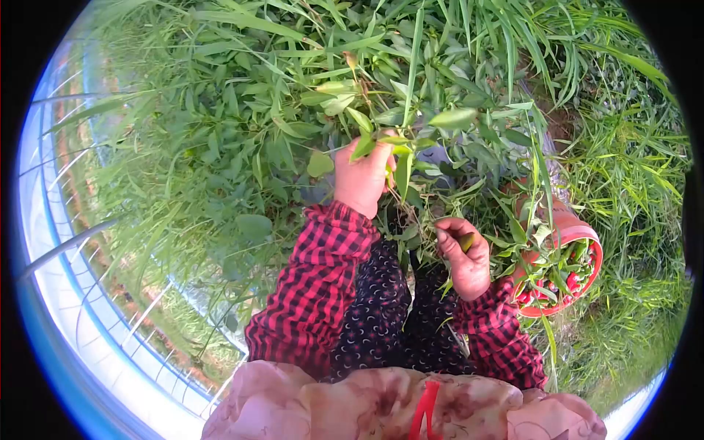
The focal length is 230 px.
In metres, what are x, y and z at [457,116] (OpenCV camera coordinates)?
(0.105, -0.109, 0.197)

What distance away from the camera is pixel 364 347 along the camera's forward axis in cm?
37.1

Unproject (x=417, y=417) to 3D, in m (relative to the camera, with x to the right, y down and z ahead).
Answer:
(0.047, 0.147, 0.118)

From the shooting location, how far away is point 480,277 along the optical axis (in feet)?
0.846

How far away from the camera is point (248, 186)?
408 millimetres

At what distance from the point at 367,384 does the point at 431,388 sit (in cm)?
7.0

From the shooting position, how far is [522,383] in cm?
18.8

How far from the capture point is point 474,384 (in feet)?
0.588

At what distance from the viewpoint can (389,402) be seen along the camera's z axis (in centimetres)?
17.4

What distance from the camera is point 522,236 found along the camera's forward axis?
307 millimetres

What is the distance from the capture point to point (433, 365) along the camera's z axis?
373mm

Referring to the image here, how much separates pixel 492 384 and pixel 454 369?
219 millimetres

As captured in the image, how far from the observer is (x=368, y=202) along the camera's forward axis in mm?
246

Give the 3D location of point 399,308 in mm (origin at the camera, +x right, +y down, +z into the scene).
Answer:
(94, 184, 453)
